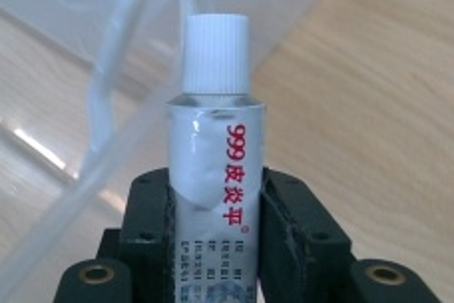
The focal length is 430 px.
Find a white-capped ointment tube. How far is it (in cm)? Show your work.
Pixel: (216, 132)
Endpoints: (175, 214), (257, 217)
Apparent size = sqrt((257 - 175)^2 + (217 - 214)^2) = 82 px
Real size ≈ 1.7 cm
Depth = focal length * real size / apparent size = 430 * 1.7 / 82 = 8.9 cm
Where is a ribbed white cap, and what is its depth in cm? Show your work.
Pixel: (216, 52)
Endpoints: (217, 14), (217, 92)
Apparent size = 92 - 14 = 78 px
Real size ≈ 1.6 cm
Depth = focal length * real size / apparent size = 430 * 1.6 / 78 = 8.8 cm
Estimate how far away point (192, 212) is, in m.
0.090
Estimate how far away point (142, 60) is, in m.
0.296
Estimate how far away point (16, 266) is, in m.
0.244
